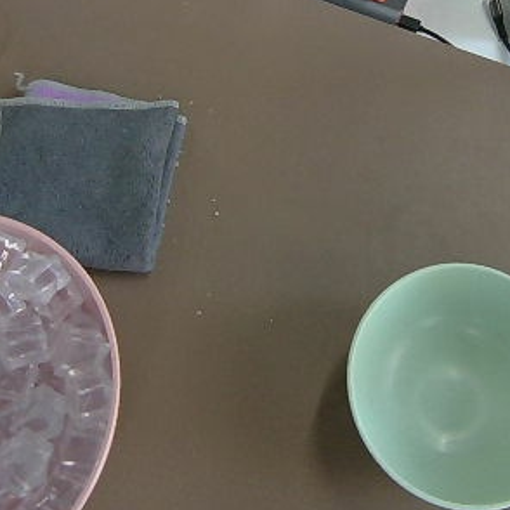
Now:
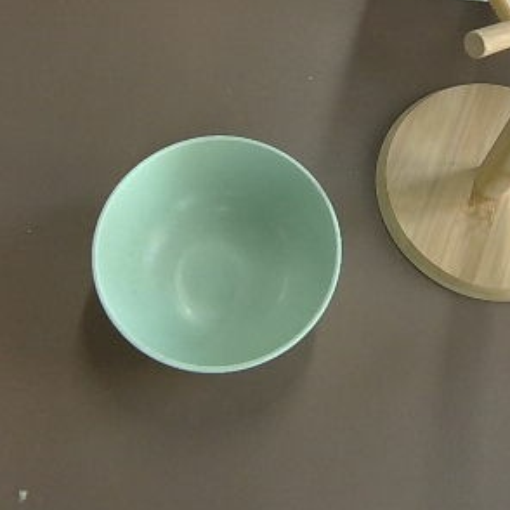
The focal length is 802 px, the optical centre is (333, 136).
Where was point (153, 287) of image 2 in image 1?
[390, 400]
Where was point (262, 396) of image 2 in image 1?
out of view
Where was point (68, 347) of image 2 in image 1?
[301, 444]
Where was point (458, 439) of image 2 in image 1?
out of view
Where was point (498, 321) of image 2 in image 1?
out of view
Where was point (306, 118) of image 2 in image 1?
out of view
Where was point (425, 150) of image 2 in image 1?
out of view
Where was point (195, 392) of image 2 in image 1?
out of view
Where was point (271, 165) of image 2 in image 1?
out of view
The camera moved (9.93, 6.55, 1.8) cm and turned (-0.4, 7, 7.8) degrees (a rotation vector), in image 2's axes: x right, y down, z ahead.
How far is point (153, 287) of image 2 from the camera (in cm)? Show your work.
Same point in image 1: (390, 400)
Lens distortion: small
With the camera's turn undone = (390, 400) rotated by (0.4, -7, -7.8) degrees = (327, 389)
Parallax in x = 327 - 153 = 174 px
Pixels from centre = 327 - 333 = -6 px
Depth = (focal length · move right - pixels from centre · move ahead) / parallax = (802 · 9.93 - (-6) · 1.8) / 174 = (7963.86 - (-10.8)) / 174 = 7974.66 / 174 = 45.8 cm
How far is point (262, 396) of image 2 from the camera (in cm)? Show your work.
Same point in image 1: out of view, so can't triangulate
Depth by eye ≈ 46.0 cm
